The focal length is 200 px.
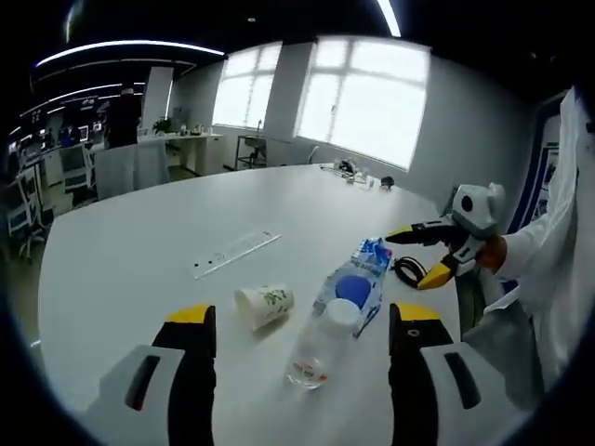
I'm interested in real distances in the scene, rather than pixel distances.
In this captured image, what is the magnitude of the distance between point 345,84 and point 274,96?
122.1cm

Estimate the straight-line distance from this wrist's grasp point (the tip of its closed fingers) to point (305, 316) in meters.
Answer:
0.243

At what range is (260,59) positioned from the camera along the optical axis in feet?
8.921

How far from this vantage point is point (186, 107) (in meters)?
4.221

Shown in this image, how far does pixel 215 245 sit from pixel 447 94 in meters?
2.686

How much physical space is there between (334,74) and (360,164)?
140.1 cm

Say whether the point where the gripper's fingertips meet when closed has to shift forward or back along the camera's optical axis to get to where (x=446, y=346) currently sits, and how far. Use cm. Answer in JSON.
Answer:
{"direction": "back", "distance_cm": 7.5}

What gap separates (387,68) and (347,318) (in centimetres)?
283.8

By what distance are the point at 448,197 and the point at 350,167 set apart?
4.219ft

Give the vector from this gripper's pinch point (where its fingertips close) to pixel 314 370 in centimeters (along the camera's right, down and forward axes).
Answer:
(1.5, 10.3, 3.2)

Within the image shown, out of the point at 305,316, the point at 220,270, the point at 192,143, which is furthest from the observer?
the point at 192,143

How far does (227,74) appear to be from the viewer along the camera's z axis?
10.626ft

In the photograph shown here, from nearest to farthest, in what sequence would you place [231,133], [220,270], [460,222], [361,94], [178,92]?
[460,222] < [220,270] < [361,94] < [231,133] < [178,92]

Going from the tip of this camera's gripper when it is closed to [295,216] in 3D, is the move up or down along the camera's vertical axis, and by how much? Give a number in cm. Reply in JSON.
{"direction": "up", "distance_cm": 6.6}

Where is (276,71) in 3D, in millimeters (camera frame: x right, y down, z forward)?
(-448, -2533, 2593)

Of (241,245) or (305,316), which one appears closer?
(305,316)

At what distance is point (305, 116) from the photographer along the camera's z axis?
2.646m

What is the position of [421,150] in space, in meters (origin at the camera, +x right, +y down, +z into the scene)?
(1.401, -0.820, 1.902)

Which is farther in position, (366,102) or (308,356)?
(366,102)

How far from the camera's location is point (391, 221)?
861mm

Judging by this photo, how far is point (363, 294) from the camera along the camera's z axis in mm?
394

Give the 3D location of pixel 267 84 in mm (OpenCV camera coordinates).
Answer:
(-632, -2413, 2818)

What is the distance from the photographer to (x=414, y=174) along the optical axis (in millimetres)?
2035

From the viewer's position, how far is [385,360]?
25.7 cm

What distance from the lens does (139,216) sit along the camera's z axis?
467 mm

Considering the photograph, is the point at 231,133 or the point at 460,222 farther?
the point at 231,133

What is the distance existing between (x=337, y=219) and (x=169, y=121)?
131.93 inches
